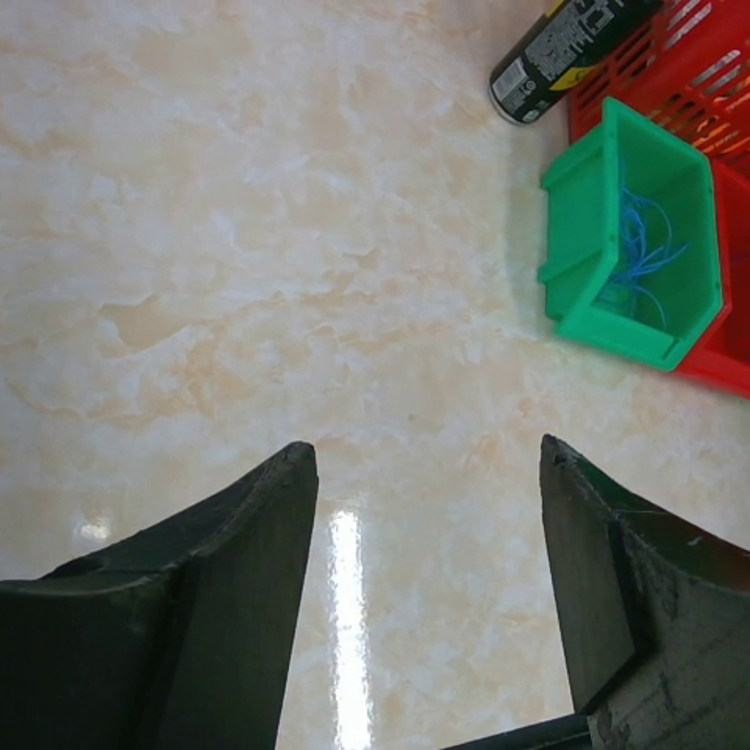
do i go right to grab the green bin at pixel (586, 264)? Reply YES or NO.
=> YES
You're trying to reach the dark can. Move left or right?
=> right
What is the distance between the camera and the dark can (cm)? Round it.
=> roughly 43 cm
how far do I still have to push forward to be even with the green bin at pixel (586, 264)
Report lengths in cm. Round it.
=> roughly 26 cm
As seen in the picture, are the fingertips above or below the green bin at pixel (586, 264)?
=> below
